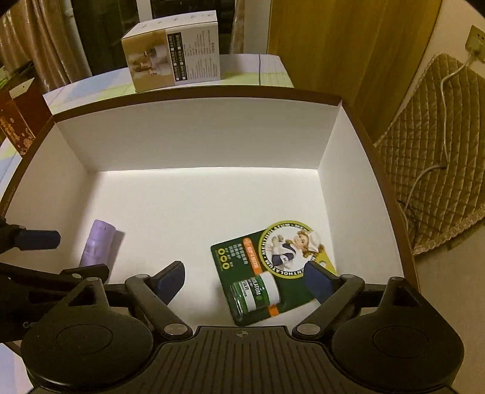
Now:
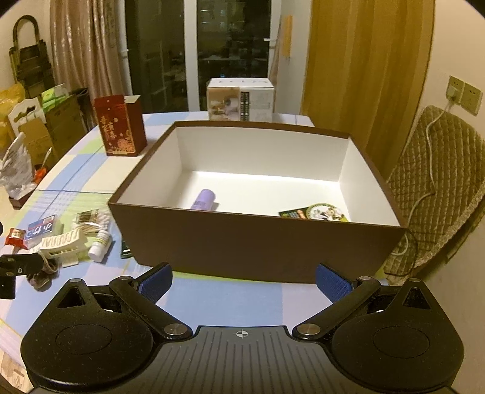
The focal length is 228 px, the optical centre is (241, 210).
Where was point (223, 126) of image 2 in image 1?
[112, 108]
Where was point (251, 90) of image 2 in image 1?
[183, 30]
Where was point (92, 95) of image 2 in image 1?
[38, 66]
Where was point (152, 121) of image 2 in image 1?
[76, 92]
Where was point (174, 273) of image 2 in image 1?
hidden
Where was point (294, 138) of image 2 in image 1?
[234, 108]
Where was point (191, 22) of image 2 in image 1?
out of view
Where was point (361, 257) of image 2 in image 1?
hidden
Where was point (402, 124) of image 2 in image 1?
[404, 69]
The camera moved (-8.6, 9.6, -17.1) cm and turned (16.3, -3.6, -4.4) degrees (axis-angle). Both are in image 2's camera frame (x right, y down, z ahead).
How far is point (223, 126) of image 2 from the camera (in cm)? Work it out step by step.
In image 1: (112, 108)
Lens distortion: too large to triangulate
Depth by eye ≈ 40.2 cm
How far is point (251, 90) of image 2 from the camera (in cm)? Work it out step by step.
In image 1: (183, 30)
Lens distortion: too large to triangulate
Depth by eye ≈ 55.1 cm
